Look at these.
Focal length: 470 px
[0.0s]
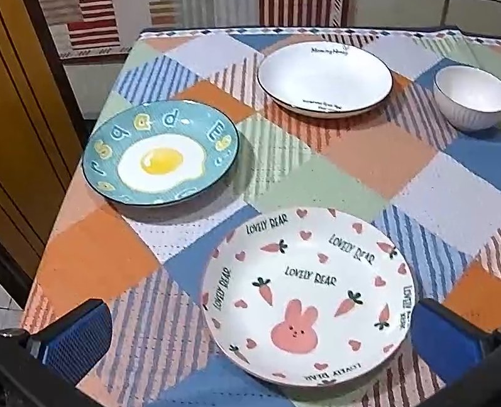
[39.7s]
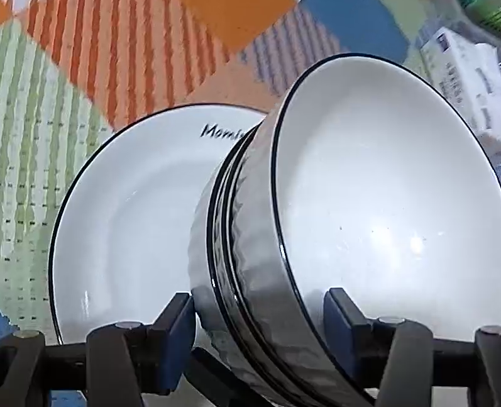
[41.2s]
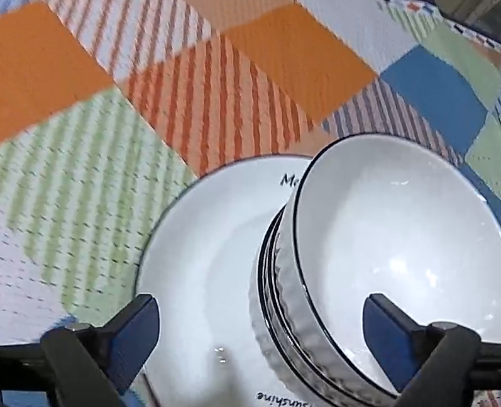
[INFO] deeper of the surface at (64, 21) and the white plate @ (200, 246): The surface at (64, 21)
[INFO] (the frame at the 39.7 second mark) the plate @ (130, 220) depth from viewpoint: 9 inches
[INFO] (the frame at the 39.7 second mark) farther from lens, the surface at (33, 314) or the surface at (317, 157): The surface at (33, 314)
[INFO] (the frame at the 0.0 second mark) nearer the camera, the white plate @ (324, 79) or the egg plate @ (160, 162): The egg plate
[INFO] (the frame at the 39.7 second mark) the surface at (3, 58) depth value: 10 inches
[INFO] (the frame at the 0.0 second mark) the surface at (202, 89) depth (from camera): 28 inches
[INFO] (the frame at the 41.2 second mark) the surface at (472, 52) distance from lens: 22 inches
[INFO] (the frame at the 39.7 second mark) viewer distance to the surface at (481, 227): 7 inches
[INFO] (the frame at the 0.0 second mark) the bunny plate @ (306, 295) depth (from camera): 18 inches
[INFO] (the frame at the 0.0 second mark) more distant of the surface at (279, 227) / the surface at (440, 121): The surface at (440, 121)
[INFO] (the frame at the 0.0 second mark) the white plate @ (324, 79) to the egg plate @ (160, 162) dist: 12 inches
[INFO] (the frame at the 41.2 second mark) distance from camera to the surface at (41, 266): 10 inches
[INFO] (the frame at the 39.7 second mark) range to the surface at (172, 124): 9 inches
